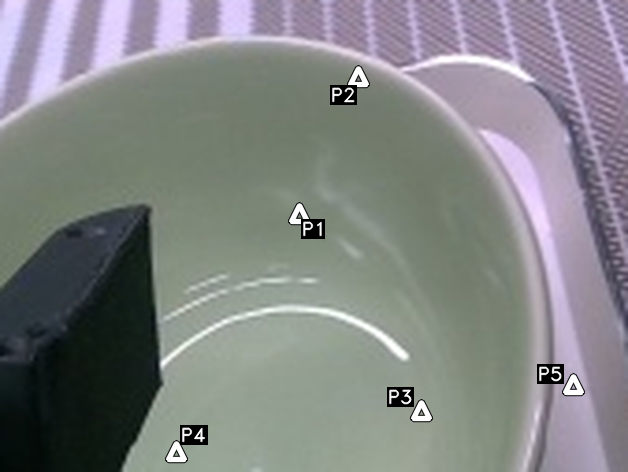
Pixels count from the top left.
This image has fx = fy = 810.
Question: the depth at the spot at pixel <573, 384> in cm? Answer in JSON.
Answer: {"estimate_cm": 16}

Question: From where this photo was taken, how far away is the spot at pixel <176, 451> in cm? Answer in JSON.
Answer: {"estimate_cm": 18}

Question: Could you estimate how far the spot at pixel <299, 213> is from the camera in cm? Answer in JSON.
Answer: {"estimate_cm": 17}

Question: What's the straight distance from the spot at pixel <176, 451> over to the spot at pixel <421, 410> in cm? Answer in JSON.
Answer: {"estimate_cm": 5}

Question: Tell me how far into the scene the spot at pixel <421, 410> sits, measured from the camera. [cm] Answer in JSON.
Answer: {"estimate_cm": 16}

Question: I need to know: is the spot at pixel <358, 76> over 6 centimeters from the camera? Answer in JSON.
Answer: {"estimate": true}

